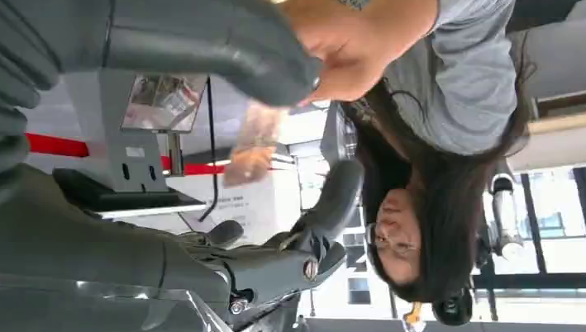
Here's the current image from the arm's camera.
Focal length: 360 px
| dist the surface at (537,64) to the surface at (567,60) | 165 mm. |
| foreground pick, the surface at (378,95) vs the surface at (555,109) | The surface at (378,95). |
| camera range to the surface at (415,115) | 609 mm. |
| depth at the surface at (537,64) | 2501 mm. |
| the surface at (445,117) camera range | 554 mm. |
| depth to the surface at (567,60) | 2456 mm. |
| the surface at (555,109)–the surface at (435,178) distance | 1990 mm. |
